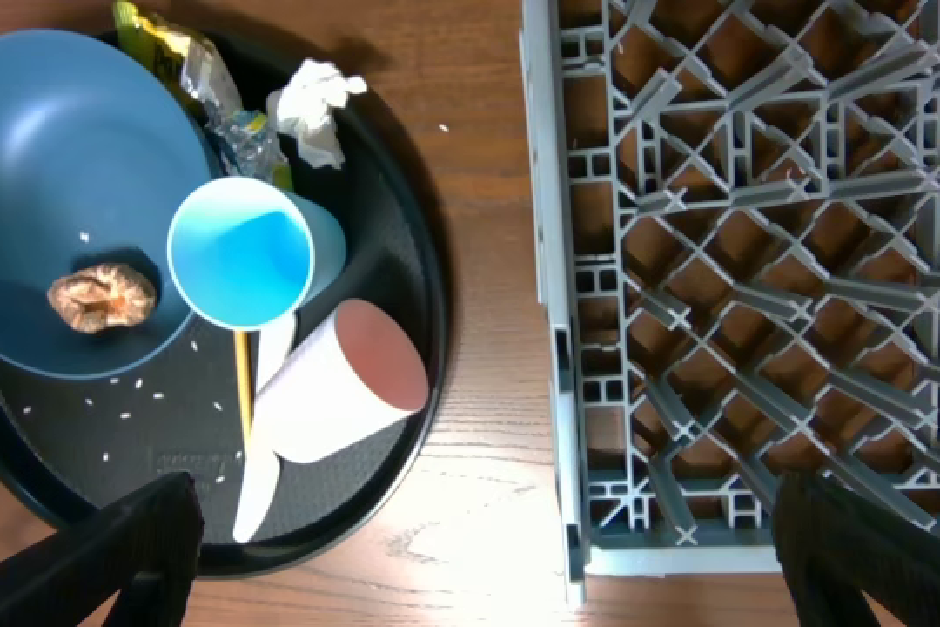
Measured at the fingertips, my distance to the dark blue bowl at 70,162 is 0.409 m.
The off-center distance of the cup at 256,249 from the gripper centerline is 0.141 m to the left.
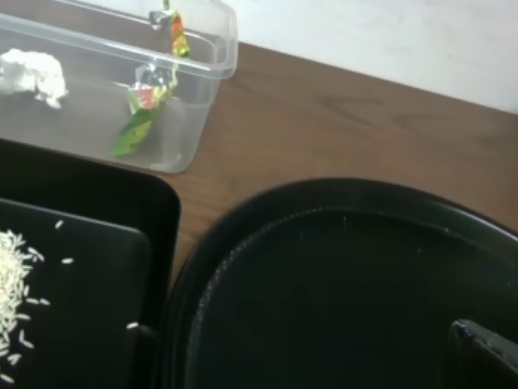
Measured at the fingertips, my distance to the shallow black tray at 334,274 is 0.254 m.
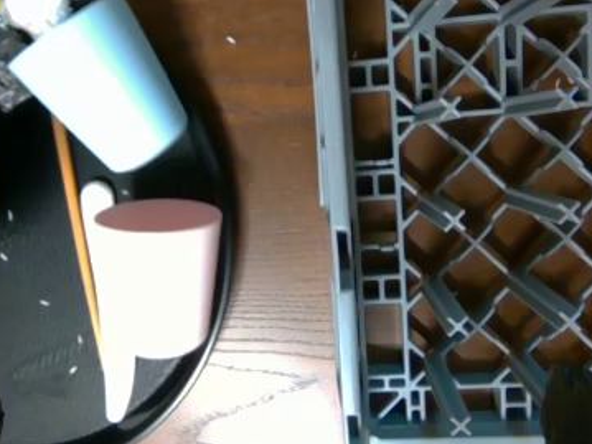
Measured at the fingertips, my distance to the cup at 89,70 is 0.254 m.
